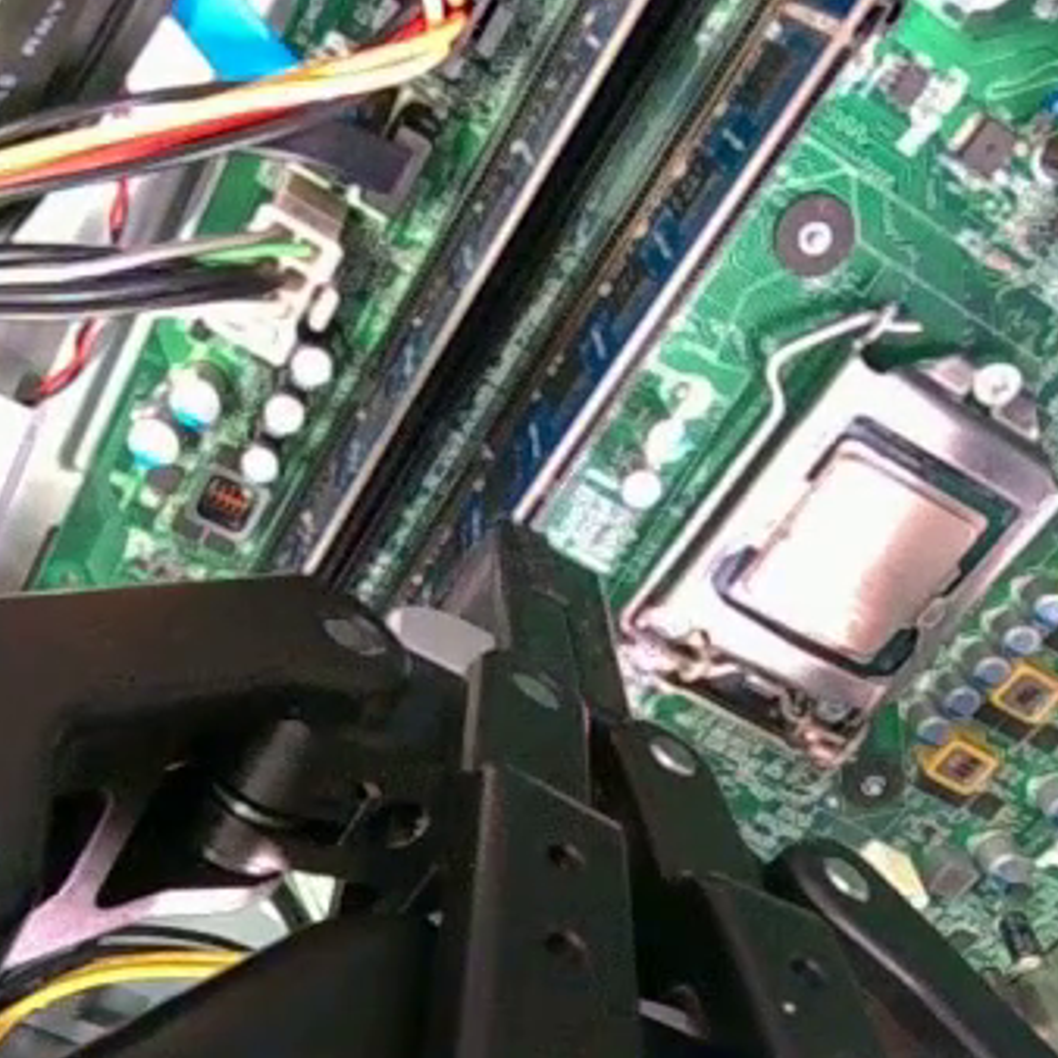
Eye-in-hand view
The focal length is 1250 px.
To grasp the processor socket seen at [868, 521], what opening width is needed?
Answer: around 6.6 cm
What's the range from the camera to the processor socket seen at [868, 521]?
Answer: around 20.2 cm
